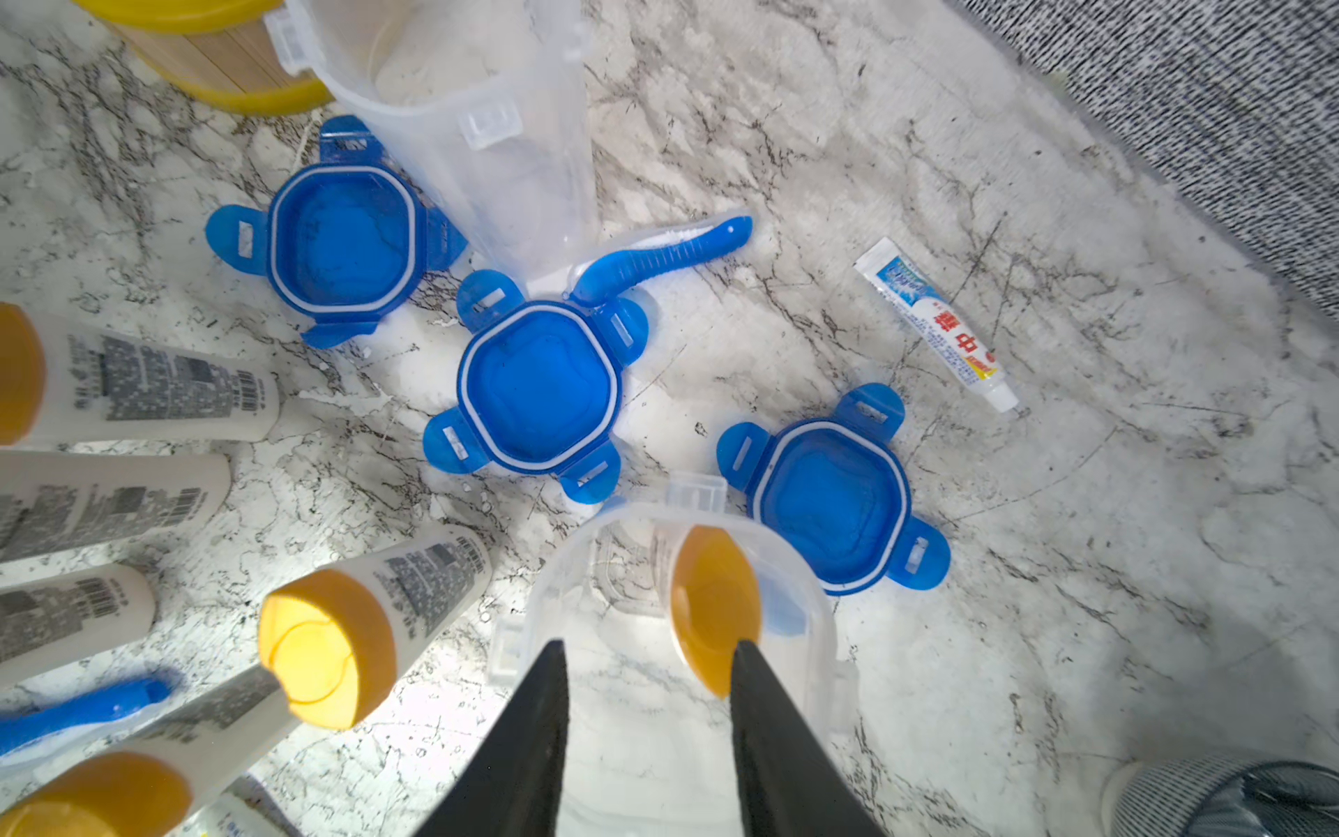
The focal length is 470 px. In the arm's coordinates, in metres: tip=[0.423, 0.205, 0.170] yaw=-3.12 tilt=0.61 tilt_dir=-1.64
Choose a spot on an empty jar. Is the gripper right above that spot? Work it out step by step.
Empty jar: at (493, 109)
Where the gripper would land: (636, 551)
Error right in the image ≈ -0.043 m
Error up in the image ≈ 0.126 m
Image right, in the arm's axes = (cos(yaw), sin(yaw)) = (cos(-3.12), sin(-3.12)) = (-1.000, -0.022)
Image up, in the arm's axes = (-sin(yaw), cos(yaw)) = (0.022, -1.000)
Move = error right · image right + error up · image up = -0.043 · (-1.000, -0.022) + 0.126 · (0.022, -1.000) = (0.046, -0.125) m
New position = tip + move = (0.423, 0.205) + (0.046, -0.125) = (0.469, 0.080) m
Length of the move = √(0.046² + (-0.125)²) = 0.133 m
Lined up (within 0.02 m)? 0.133 ≥ 0.02, so no
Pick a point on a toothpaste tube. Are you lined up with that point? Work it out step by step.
Toothpaste tube: at (936, 326)
Where the gripper would land: (636, 551)
Error right in the image ≈ 0.166 m
Error up in the image ≈ 0.115 m
Image right, in the arm's axes = (cos(yaw), sin(yaw)) = (cos(-3.12), sin(-3.12)) = (-1.000, -0.022)
Image up, in the arm's axes = (-sin(yaw), cos(yaw)) = (0.022, -1.000)
Move = error right · image right + error up · image up = 0.166 · (-1.000, -0.022) + 0.115 · (0.022, -1.000) = (-0.163, -0.119) m
New position = tip + move = (0.423, 0.205) + (-0.163, -0.119) = (0.260, 0.086) m
Length of the move = √((-0.163)² + (-0.119)²) = 0.202 m
Lined up (within 0.02 m)? 0.202 ≥ 0.02, so no
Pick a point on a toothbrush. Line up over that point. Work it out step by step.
Toothbrush: at (667, 249)
Where the gripper would land: (636, 551)
Error right in the image ≈ 0.014 m
Error up in the image ≈ 0.151 m
Image right, in the arm's axes = (cos(yaw), sin(yaw)) = (cos(-3.12), sin(-3.12)) = (-1.000, -0.022)
Image up, in the arm's axes = (-sin(yaw), cos(yaw)) = (0.022, -1.000)
Move = error right · image right + error up · image up = 0.014 · (-1.000, -0.022) + 0.151 · (0.022, -1.000) = (-0.011, -0.151) m
New position = tip + move = (0.423, 0.205) + (-0.011, -0.151) = (0.412, 0.054) m
Length of the move = √((-0.011)² + (-0.151)²) = 0.151 m
Lined up to begin with (within 0.02 m)? 0.151 ≥ 0.02, so no
